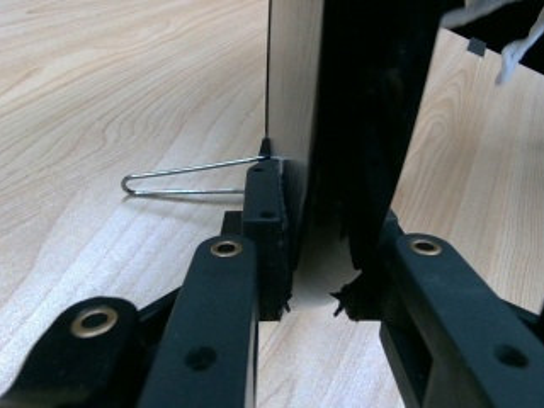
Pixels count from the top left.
(1) Which is more close to camera, the spot at pixel column 199, row 208 or the spot at pixel column 264, row 226?
Solution: Between the spot at pixel column 199, row 208 and the spot at pixel column 264, row 226, the one more in the foreground is the spot at pixel column 264, row 226.
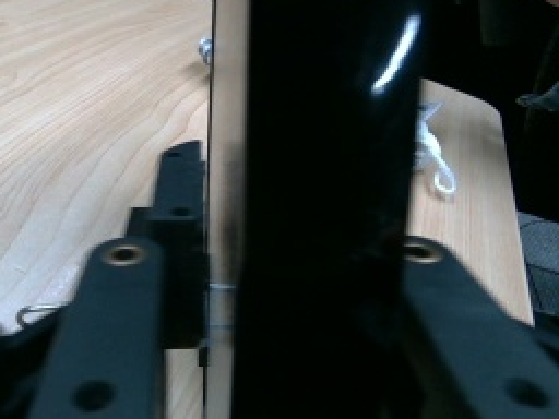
(2) Which is more close to camera, the spot at pixel column 448, row 230 or the spot at pixel column 86, row 166?
Solution: Between the spot at pixel column 448, row 230 and the spot at pixel column 86, row 166, the one more in the foreground is the spot at pixel column 86, row 166.
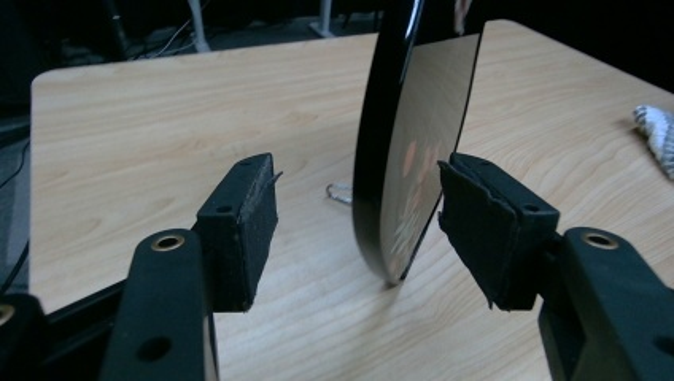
(3) Which is more close to camera, the spot at pixel column 528, row 56 or the spot at pixel column 307, row 142?
Solution: Between the spot at pixel column 528, row 56 and the spot at pixel column 307, row 142, the one more in the foreground is the spot at pixel column 307, row 142.
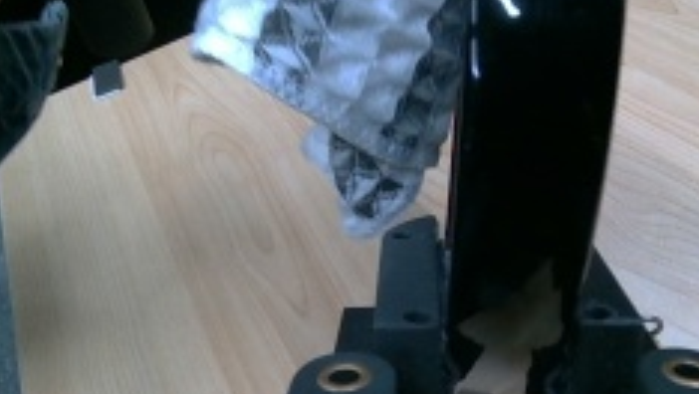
(4) Which is more close to camera, the spot at pixel column 156, row 94 or the spot at pixel column 443, row 28?
Solution: Between the spot at pixel column 156, row 94 and the spot at pixel column 443, row 28, the one more in the foreground is the spot at pixel column 443, row 28.
